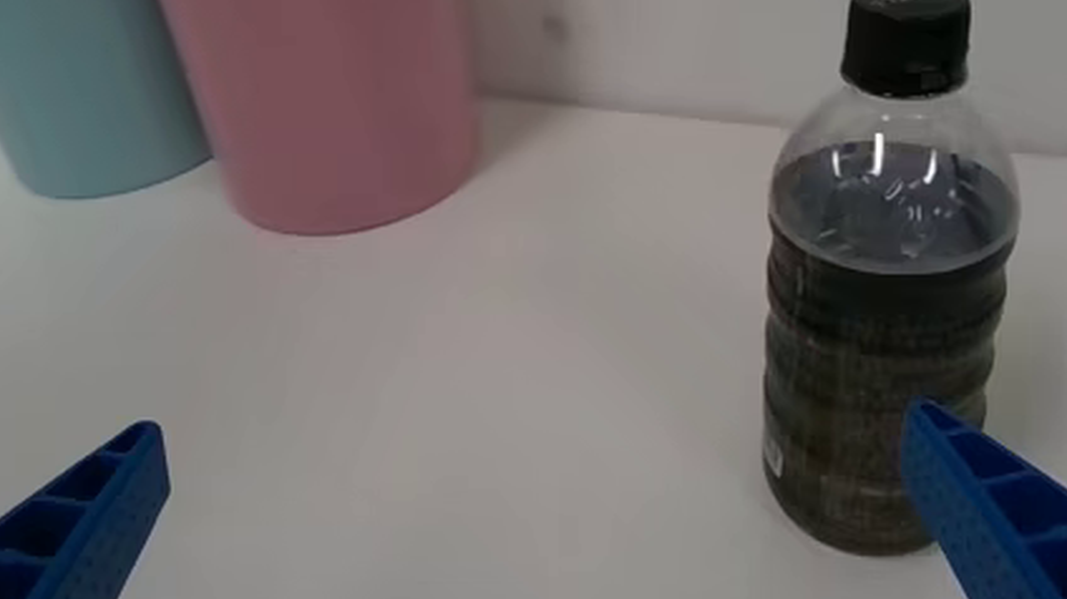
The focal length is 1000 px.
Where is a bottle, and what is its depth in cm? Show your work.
Position in the image: (889, 275)
Edge pixels: (769, 263), (1005, 270)
Span in the image = √((1005 − 769)² + (270 − 263)²) = 236 px
Physical span ≈ 6.4 cm
Depth = focal length × physical span ÷ span in the image = 1000 × 6.4 ÷ 236 = 27.1 cm
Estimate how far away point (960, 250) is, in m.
0.260
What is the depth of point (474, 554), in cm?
33.9
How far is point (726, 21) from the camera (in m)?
0.552
